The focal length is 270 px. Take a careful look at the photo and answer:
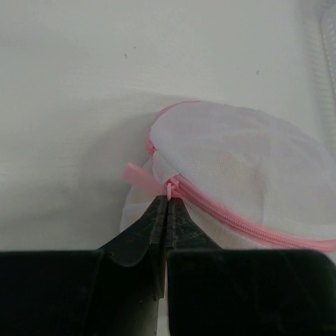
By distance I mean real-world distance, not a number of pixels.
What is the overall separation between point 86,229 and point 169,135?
0.358ft

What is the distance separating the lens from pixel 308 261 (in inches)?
1.26

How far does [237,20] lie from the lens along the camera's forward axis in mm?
340

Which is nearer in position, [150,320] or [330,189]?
[150,320]

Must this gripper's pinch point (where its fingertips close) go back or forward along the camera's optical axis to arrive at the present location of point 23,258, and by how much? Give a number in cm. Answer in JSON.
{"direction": "back", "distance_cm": 11.6}

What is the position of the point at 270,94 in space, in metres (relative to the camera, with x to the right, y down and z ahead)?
(0.136, -0.098, 0.358)

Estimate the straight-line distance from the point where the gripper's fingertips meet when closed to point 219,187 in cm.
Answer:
3.0

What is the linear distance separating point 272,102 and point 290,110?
0.125 ft

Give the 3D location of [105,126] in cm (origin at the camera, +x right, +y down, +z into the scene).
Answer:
(-5.3, -3.6, 23.8)

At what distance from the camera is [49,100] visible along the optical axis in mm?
217

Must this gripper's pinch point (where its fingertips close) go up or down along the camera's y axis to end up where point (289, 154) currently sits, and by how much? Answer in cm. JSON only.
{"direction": "up", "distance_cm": 2.7}

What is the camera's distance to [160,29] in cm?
27.8

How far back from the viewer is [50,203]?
20.8 cm

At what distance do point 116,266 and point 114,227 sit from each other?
0.643 feet

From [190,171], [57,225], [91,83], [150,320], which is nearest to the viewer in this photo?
[150,320]

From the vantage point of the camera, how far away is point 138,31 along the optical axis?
264 millimetres

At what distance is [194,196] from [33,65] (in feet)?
0.540

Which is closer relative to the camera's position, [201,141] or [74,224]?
[201,141]

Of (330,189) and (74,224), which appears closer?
(330,189)

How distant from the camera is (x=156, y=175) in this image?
15.2 centimetres

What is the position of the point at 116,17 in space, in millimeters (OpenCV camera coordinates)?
(-48, -138, 254)

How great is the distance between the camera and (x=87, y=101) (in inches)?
9.12

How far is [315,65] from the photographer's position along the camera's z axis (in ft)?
1.393

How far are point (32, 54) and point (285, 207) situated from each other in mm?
213

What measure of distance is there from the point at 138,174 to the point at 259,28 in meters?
0.313

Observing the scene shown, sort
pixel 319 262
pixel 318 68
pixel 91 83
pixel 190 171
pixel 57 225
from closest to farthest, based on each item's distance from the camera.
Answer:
pixel 319 262, pixel 190 171, pixel 57 225, pixel 91 83, pixel 318 68

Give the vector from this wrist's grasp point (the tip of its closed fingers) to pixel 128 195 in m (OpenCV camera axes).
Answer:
(-0.033, 0.004, 0.077)
